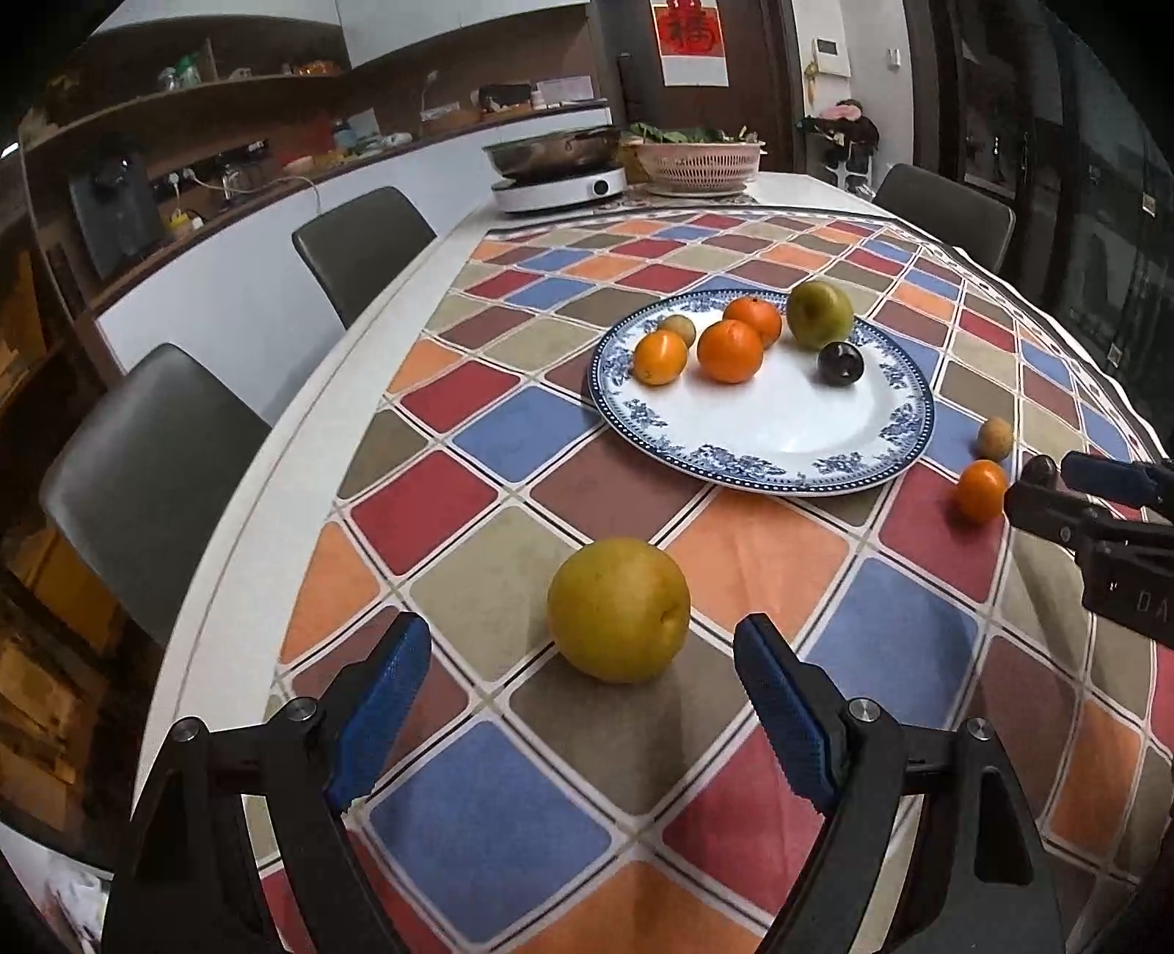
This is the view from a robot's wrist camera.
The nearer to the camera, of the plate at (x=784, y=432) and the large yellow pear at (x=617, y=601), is the large yellow pear.
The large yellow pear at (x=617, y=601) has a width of 0.046 m.
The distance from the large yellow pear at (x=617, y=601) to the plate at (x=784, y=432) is 0.148 m.
